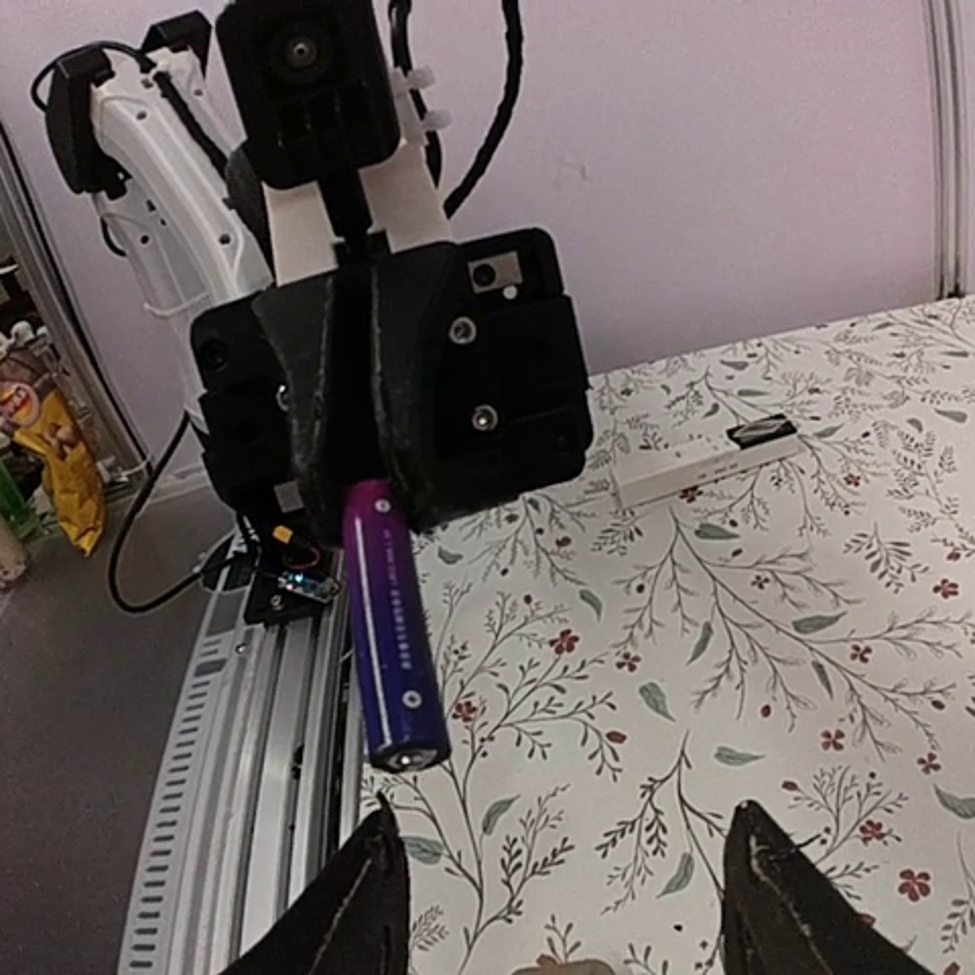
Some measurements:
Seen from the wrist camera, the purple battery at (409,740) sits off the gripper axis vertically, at 3 cm up.
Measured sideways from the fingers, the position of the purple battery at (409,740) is 2 cm left.
